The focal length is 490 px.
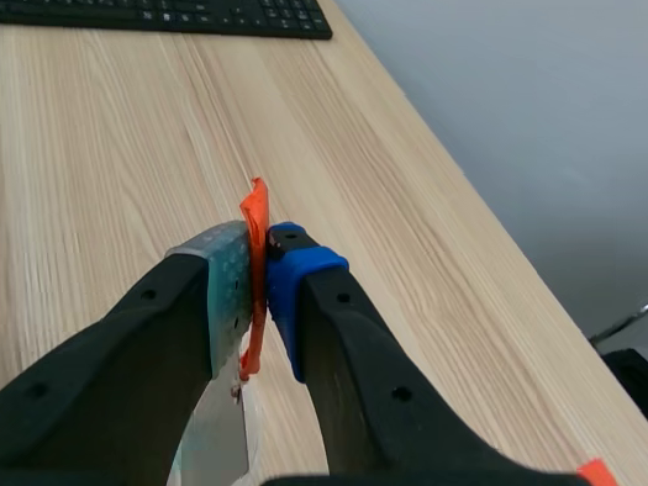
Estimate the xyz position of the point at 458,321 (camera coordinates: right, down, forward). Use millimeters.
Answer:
(102, 59, 371)

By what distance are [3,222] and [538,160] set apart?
688mm

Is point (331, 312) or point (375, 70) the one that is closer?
point (331, 312)

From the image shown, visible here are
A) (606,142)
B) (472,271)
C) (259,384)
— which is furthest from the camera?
(606,142)

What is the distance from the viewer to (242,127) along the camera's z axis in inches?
16.82

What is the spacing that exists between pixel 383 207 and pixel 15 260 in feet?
0.911

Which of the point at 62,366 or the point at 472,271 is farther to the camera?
the point at 472,271

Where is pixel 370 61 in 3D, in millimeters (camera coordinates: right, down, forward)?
(55, -213, 561)

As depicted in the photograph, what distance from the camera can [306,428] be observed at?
0.948 ft

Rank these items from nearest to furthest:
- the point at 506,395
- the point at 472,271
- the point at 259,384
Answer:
the point at 259,384
the point at 506,395
the point at 472,271

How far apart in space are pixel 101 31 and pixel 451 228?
1.238 feet

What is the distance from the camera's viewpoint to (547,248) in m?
0.832

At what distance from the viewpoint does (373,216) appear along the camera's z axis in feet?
1.346

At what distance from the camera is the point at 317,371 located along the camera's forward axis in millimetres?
93

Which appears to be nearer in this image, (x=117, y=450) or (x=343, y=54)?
(x=117, y=450)

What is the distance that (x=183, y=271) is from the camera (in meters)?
0.094

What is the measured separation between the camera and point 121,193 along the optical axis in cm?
34.7

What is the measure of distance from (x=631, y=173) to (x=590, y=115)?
113 millimetres

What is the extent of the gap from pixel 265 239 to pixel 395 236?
0.290 m

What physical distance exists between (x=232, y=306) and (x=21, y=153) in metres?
0.312

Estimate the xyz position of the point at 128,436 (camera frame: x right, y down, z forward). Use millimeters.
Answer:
(-31, 30, 75)

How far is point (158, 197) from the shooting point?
1.166 ft

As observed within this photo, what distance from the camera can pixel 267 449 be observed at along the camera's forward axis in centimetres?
27.5
